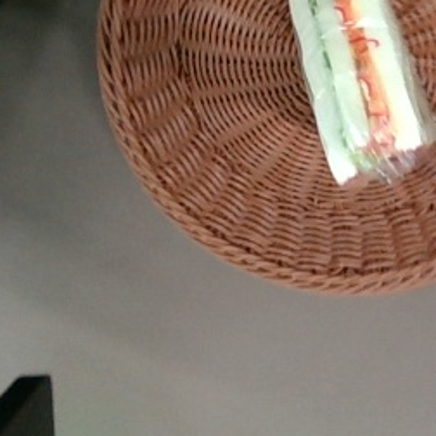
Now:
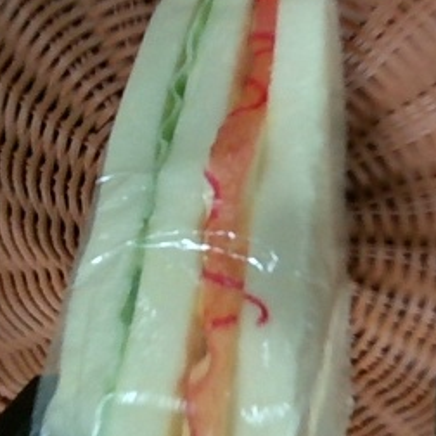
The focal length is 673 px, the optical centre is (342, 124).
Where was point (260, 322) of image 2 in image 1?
[376, 46]
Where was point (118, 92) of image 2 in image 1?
[274, 14]
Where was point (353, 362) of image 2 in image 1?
[430, 102]
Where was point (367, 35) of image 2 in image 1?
out of view
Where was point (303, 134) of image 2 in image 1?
out of view
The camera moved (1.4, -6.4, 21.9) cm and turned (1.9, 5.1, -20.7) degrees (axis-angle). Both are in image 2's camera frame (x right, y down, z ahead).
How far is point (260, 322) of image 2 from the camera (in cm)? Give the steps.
Same point in image 1: (376, 46)
Lens distortion: small
Corrected for the turn = (376, 46) rotated by (-1.9, -5.1, 20.7) degrees = (339, 74)
Disparity in y = 74 − 322 = -248 px
Pixels from centre = 74 − 124 = -50 px
Depth = (focal length × move down − pixels from centre × move ahead) ÷ disparity = (673 × (-6.4) − (-50) × 21.9) ÷ (-248) = (-4307.2 − (-1095)) ÷ (-248) = -3212.2 ÷ (-248) = 13.0 cm
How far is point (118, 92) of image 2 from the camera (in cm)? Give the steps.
Same point in image 1: (274, 14)
Lens distortion: small
Corrected for the turn = (274, 14) rotated by (-1.9, -5.1, 20.7) degrees = (254, 8)
Disparity in x = 254 − 118 = 136 px
Pixels from centre = 254 − 342 = -88 px
Depth = (focal length × move right − pixels from centre × move ahead) ÷ disparity = (673 × 1.4 − (-88) × 21.9) ÷ 136 = (942.2 − (-1927.2)) ÷ 136 = 2869.4 ÷ 136 = 21.1 cm
